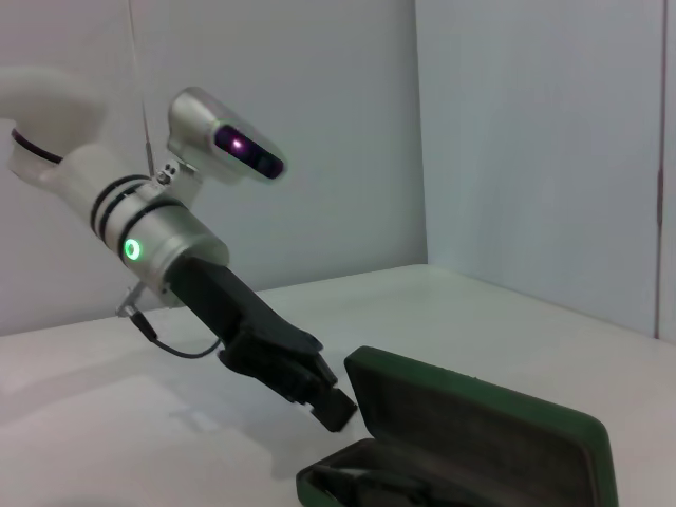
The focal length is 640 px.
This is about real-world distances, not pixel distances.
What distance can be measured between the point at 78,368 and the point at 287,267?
31.7 cm

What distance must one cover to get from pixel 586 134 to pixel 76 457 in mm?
492

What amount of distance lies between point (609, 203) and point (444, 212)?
28.3 cm

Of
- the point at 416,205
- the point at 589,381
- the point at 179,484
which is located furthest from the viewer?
the point at 416,205

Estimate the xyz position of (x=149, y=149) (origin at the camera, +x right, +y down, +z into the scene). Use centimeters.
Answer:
(-21.9, -11.9, 72.0)

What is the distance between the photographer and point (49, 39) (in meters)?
0.648

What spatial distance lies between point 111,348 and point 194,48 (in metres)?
0.338

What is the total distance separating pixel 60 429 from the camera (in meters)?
0.474

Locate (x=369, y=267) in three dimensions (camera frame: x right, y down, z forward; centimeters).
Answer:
(3.4, 1.8, 91.0)

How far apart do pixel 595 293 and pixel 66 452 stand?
18.80 inches

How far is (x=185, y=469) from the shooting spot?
414 mm

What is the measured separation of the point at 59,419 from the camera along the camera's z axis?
48.9 centimetres

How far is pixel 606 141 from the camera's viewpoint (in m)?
0.564

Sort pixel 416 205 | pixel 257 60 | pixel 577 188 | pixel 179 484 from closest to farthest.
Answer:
pixel 179 484, pixel 577 188, pixel 257 60, pixel 416 205

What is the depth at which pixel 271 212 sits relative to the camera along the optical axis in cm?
81.2

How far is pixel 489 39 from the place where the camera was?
681mm

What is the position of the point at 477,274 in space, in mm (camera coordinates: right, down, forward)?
(166, 23, 800)

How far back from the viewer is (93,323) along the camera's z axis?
0.715 metres

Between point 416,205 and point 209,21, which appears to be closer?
point 209,21

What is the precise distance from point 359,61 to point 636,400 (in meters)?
0.532

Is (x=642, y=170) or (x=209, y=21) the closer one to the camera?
(x=642, y=170)

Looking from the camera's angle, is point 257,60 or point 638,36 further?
point 257,60

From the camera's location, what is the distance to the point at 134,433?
1.517 feet
